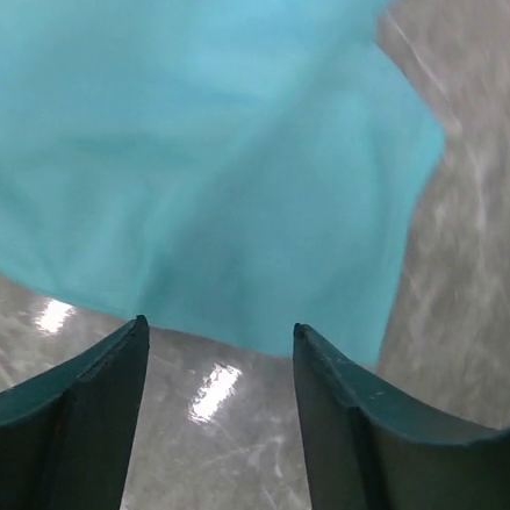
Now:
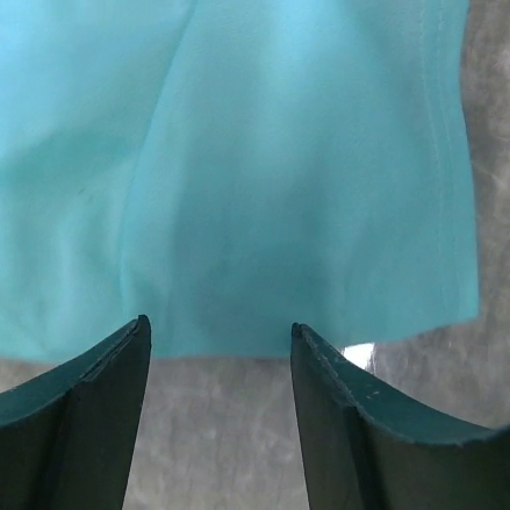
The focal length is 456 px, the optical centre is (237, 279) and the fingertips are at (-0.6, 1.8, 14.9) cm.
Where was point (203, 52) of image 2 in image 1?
[277, 127]
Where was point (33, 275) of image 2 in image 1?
[73, 227]
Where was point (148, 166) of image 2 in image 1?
[205, 184]
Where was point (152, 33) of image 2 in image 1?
[247, 99]
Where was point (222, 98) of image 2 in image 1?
[276, 159]
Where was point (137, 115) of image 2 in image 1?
[213, 147]
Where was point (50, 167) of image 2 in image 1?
[128, 156]
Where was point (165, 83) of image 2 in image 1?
[243, 134]
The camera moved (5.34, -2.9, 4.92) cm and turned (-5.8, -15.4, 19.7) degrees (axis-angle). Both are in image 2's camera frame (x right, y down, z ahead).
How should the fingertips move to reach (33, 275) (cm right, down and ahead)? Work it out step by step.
Match in image 1: (73, 227)
Lens distortion: small
With the camera's turn undone = (73, 227) rotated by (5.8, 15.4, -19.7) degrees = (184, 220)
Shift in x = 184 − 33 = 151 px
Pixels from centre = 184 − 237 = -53 px
Depth = (focal length × move right − pixels from centre × move ahead) ÷ shift = (456 × 5.34 − (-53) × 4.92) ÷ 151 = (2435.04 − (-260.76)) ÷ 151 = 2695.8 ÷ 151 = 17.9 cm
Right of the camera = (x − centre x) × depth ÷ focal length = (33 − 237) × 17.9 ÷ 456 = -8.0 cm
Down from the camera = (y − centre y) × depth ÷ focal length = (275 − 279) × 17.9 ÷ 456 = -0.2 cm
Offset = (right, down, depth) − fingertips = (-8.0, -0.2, 17.9) − (-0.6, 1.8, 14.9) = (-7.4, -2.0, 3.0) cm
Between the fingers? no
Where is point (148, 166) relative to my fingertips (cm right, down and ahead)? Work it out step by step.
Match in image 1: (205, 184)
Lens distortion: small
With the camera's turn undone = (205, 184) rotated by (5.8, 15.4, -19.7) degrees = (287, 130)
Shift in x = 287 − 148 = 139 px
Pixels from centre = 287 − 237 = 50 px
Depth = (focal length × move right − pixels from centre × move ahead) ÷ shift = (456 × 5.34 − 50 × 4.92) ÷ 139 = (2435.04 − 246) ÷ 139 = 2189.04 ÷ 139 = 15.7 cm
Right of the camera = (x − centre x) × depth ÷ focal length = (148 − 237) × 15.7 ÷ 456 = -3.1 cm
Down from the camera = (y − centre y) × depth ÷ focal length = (166 − 279) × 15.7 ÷ 456 = -3.9 cm
Offset = (right, down, depth) − fingertips = (-3.1, -3.9, 15.7) − (-0.6, 1.8, 14.9) = (-2.5, -5.7, 0.8) cm
Between the fingers? no
